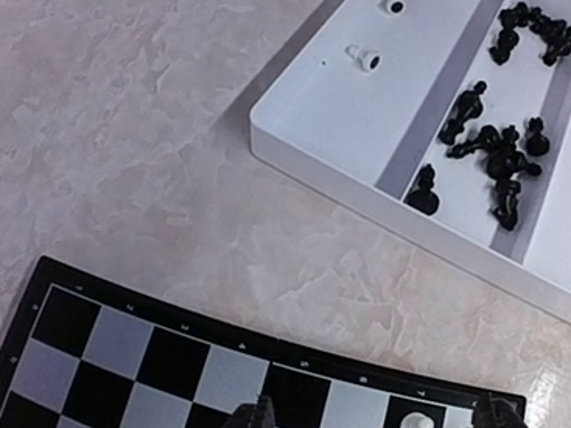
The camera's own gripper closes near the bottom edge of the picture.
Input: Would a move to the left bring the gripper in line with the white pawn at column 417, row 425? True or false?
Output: False.
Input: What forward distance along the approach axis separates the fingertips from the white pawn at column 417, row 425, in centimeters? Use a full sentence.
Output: Projected onto the approach axis, the distance from the fingertips to the white pawn at column 417, row 425 comes to 10.9 cm.
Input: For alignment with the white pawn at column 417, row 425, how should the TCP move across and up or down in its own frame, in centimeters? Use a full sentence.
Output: Move the gripper 2.5 cm to the right and 15.2 cm down.
